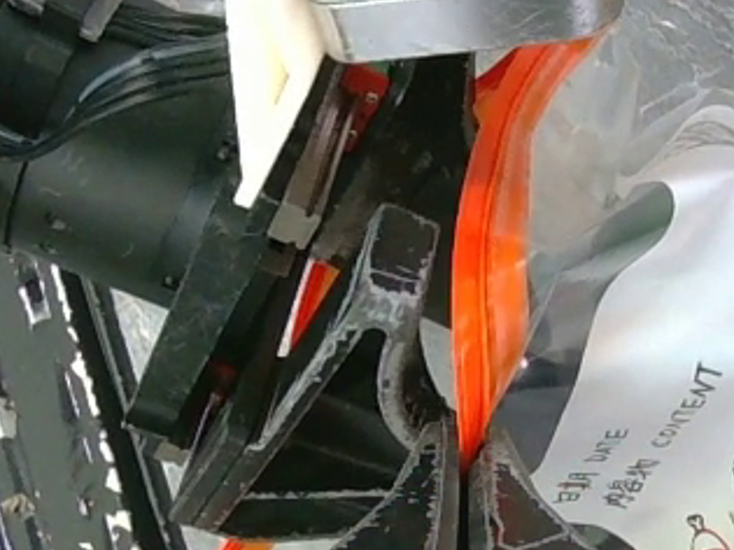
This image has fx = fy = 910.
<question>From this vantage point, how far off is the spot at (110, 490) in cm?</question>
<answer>The depth is 37.8 cm.</answer>
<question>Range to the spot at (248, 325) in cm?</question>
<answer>About 17.1 cm from the camera.</answer>
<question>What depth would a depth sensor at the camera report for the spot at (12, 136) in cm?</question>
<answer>17.0 cm from the camera.</answer>
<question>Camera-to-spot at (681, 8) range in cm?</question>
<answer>It's 31.7 cm away.</answer>
